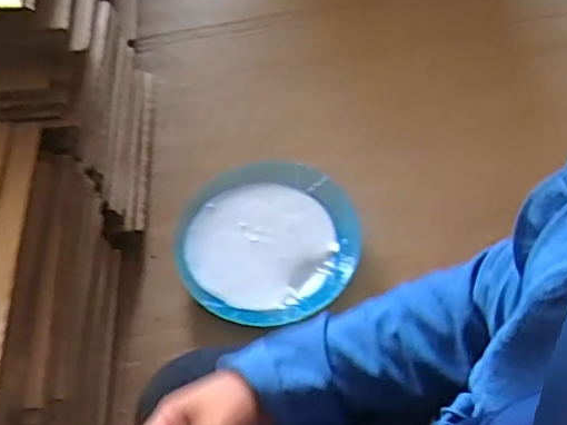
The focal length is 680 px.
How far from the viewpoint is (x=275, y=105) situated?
3.181 ft

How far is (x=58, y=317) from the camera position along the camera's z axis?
59.5cm

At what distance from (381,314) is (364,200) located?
0.393 metres

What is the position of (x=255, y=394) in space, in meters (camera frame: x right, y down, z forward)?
(-0.021, 0.132, 0.483)

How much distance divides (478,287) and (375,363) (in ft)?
0.297

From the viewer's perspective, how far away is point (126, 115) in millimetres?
880

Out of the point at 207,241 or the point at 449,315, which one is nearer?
the point at 449,315

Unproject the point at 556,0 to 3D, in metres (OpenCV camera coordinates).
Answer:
(0.449, -0.348, 1.139)

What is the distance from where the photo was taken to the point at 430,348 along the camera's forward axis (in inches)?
18.58

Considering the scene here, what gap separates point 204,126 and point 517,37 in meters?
0.503

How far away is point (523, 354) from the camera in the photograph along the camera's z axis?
0.286 metres

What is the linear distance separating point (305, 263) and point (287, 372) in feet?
1.111

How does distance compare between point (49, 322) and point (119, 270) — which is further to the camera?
point (119, 270)

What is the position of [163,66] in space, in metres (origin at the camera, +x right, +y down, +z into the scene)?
(-0.182, -0.221, 1.031)

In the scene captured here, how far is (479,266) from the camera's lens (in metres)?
0.477

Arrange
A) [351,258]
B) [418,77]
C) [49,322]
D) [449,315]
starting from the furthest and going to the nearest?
[418,77]
[351,258]
[49,322]
[449,315]

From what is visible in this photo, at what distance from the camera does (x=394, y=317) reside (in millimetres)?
487

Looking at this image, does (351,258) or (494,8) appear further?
(494,8)

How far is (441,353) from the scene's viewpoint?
469 millimetres

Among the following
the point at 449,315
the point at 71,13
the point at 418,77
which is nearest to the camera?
the point at 449,315

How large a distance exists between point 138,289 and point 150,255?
0.160 feet

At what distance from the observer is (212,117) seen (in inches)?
38.70

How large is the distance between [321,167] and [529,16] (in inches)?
18.42
